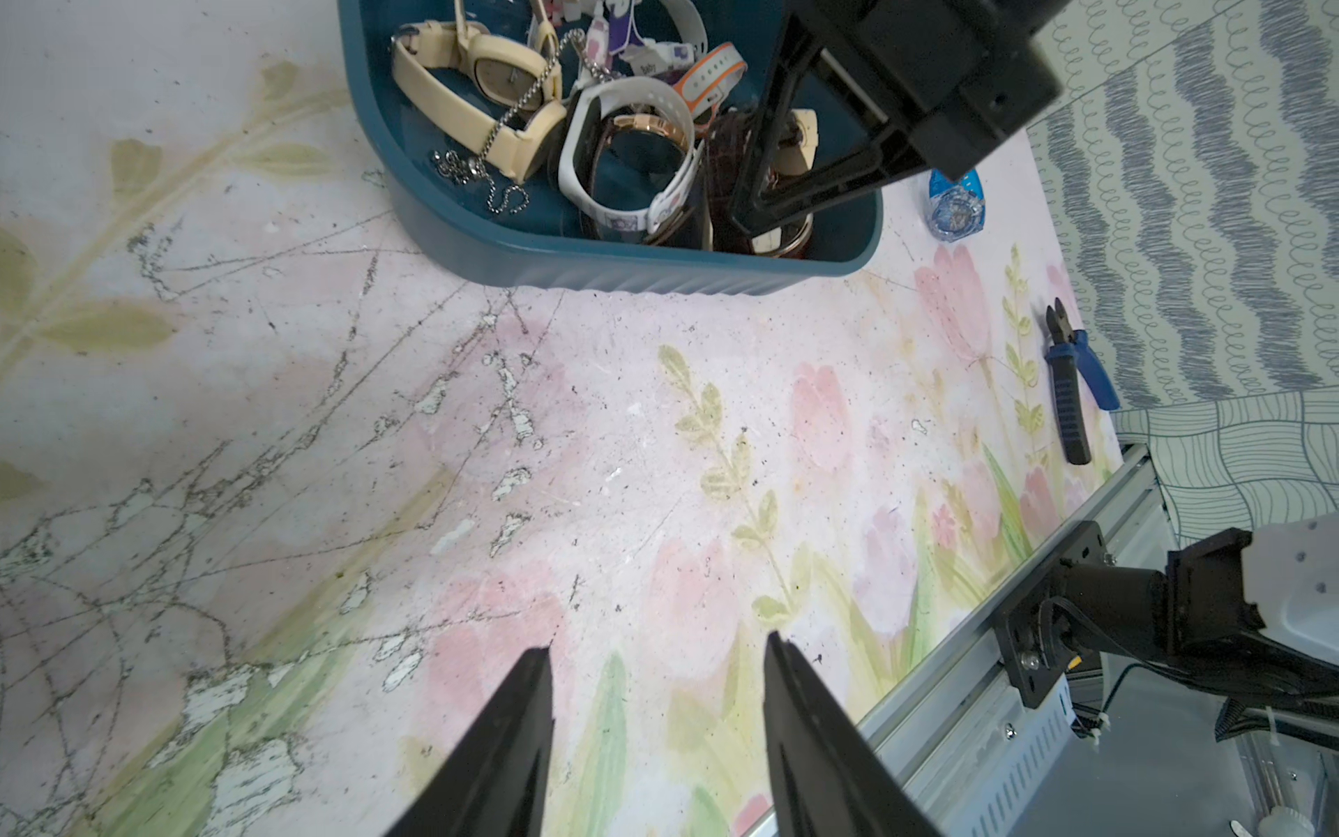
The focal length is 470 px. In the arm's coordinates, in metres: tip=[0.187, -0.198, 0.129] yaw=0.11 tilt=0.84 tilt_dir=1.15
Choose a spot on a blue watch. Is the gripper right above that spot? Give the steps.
Blue watch: pixel (956, 203)
Going straight down, the gripper lands at: (520, 597)
Offset right in the picture ≈ 0.320 m
Offset up in the picture ≈ 0.260 m
Picture right, in the arm's axes = (cos(yaw), sin(yaw)) = (cos(0.11), sin(0.11)) = (0.994, 0.110)
Picture up, in the arm's axes = (-sin(yaw), cos(yaw)) = (-0.110, 0.994)
Move = offset right × picture right + offset up × picture up = 0.320 × (0.994, 0.110) + 0.260 × (-0.110, 0.994) = (0.289, 0.294) m
New position = tip + move = (0.187, -0.198) + (0.289, 0.294) = (0.476, 0.096) m
Length of the move = √(0.289² + 0.294²) = 0.412 m
Lined up (within 0.02 m)? 0.412 ≥ 0.02, so no
